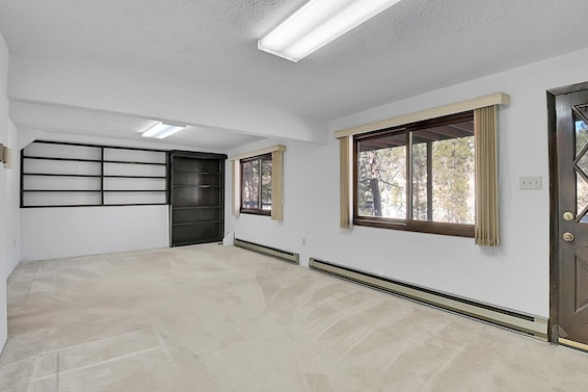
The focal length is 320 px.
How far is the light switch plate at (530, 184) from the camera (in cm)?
281.2
